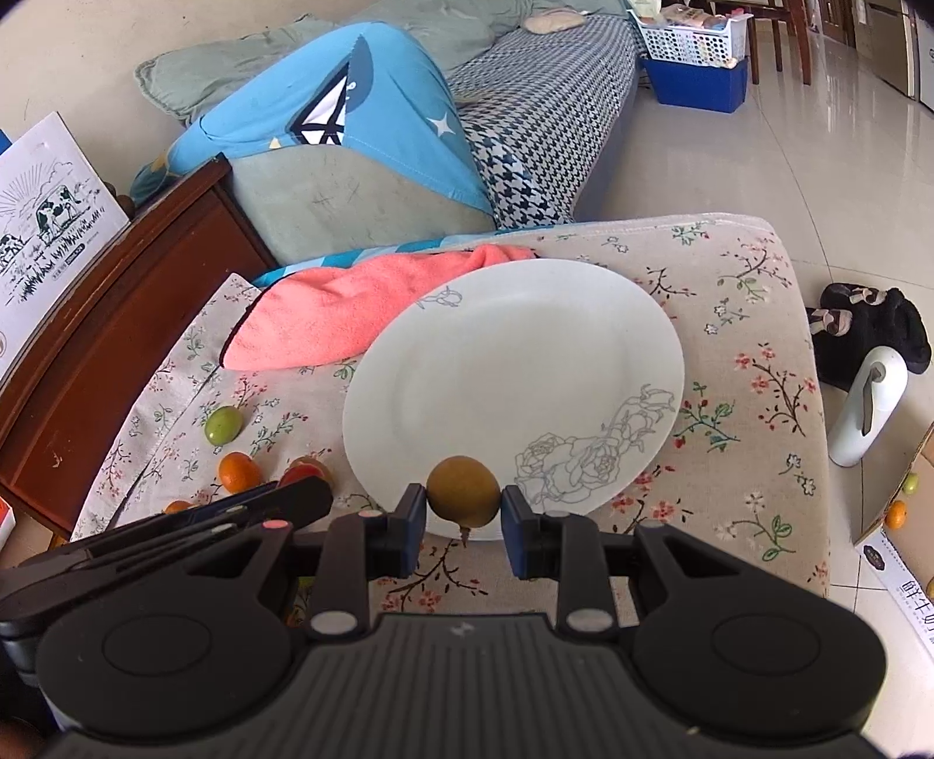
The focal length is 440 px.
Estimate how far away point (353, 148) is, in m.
0.37
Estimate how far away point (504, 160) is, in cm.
44.0
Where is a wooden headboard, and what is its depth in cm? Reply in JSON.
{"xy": [117, 304], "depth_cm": 36.4}
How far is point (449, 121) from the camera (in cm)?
35.4
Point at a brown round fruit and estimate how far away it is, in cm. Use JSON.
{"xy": [464, 494], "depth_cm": 13.8}
